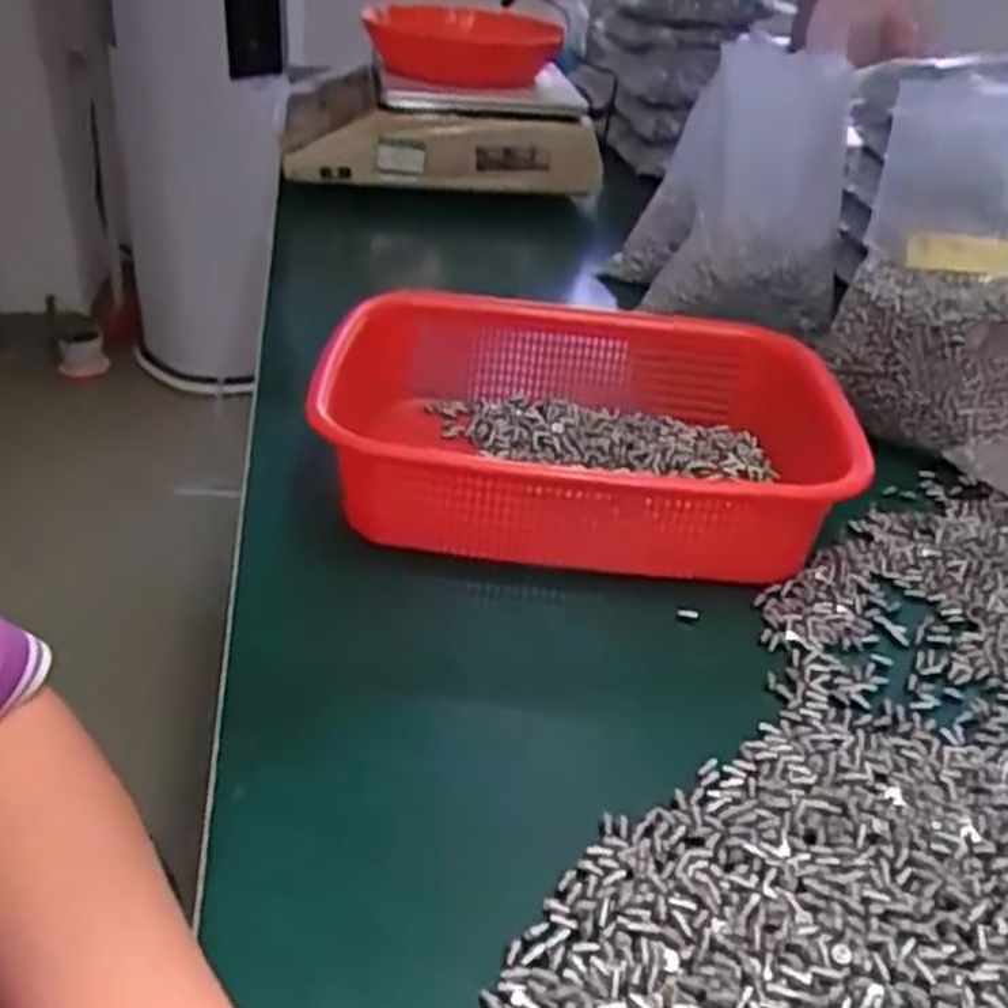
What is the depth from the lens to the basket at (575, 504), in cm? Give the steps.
Opposite edges: (304, 408), (875, 469)
Real span parallel to the image plane ≈ 32.6 cm
Apparent span = sqrt((875 - 304)^2 + (469 - 408)^2) = 574 px
Focal length ≈ 1010 px
Depth = focal length * real span / apparent span = 1010 * 32.6 / 574 = 57.4 cm
